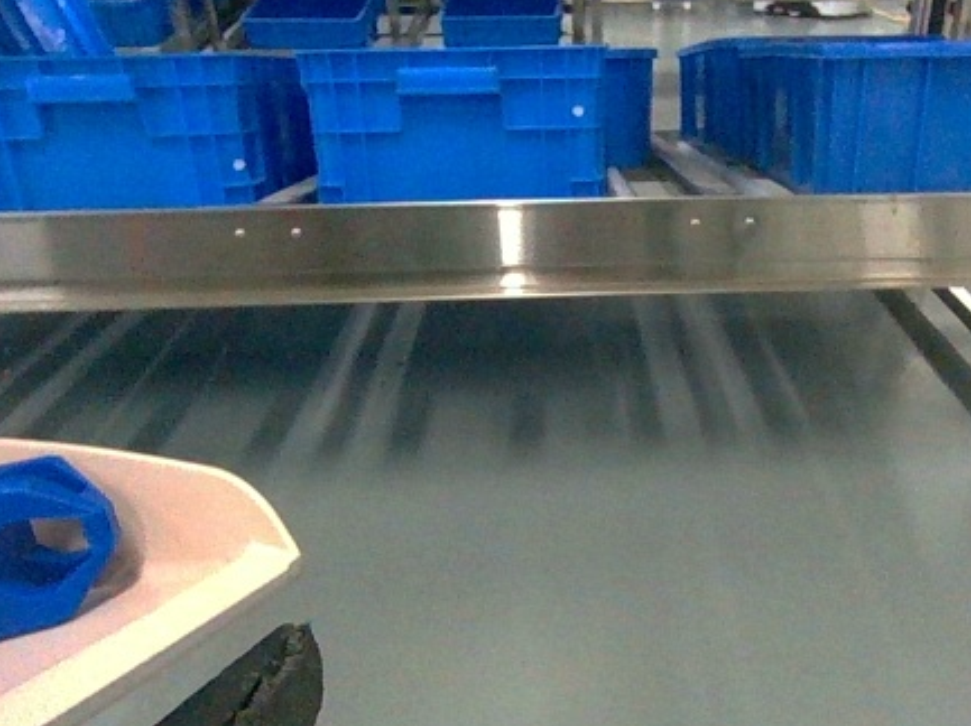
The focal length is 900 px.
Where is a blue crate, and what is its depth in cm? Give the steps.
Pixel: (415, 124)
Endpoints: (314, 127), (601, 120)
Apparent size = √((601 - 314)² + (127 - 120)²) = 287 px
True size ≈ 29.4 cm
Depth = focal length × true size / apparent size = 900 × 29.4 / 287 = 92.2 cm
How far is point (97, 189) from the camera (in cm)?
97.1
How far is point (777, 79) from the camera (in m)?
1.133
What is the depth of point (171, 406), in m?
1.333
